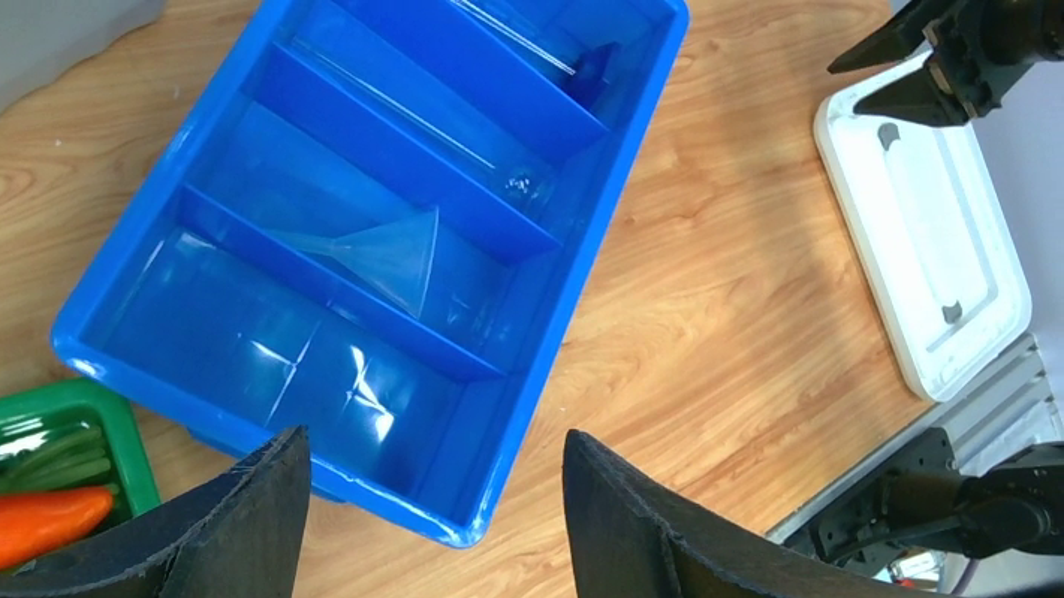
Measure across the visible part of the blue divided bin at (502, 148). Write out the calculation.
Actual size ≈ 19.9 cm
Edge pixels: (186, 122), (584, 281)
Apparent size = √((584 - 186)² + (281 - 122)²) = 429 px
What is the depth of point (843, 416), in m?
0.55
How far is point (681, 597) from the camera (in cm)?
7.8
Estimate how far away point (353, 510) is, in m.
0.36
